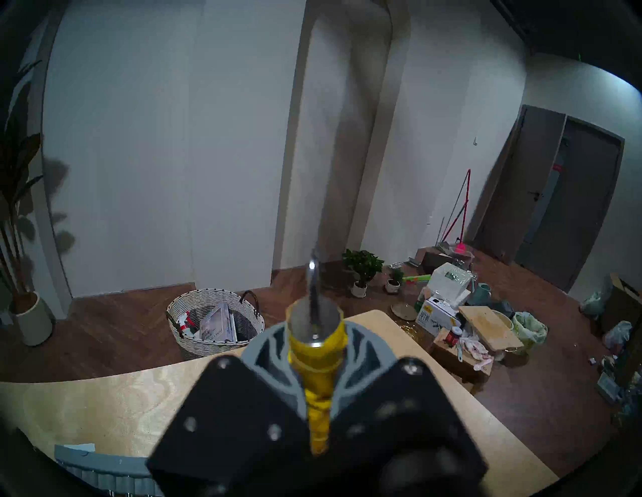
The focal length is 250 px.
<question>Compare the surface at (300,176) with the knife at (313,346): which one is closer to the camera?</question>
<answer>The knife at (313,346).</answer>
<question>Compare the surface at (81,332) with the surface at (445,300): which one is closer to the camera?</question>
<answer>The surface at (81,332).</answer>
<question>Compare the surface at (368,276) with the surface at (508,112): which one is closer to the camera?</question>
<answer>The surface at (368,276).</answer>
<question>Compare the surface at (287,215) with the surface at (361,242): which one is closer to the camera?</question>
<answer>The surface at (287,215).</answer>
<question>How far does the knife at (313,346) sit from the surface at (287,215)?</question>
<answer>~5.7 feet.</answer>
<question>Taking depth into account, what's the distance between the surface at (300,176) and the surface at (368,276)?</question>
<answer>~2.9 feet.</answer>
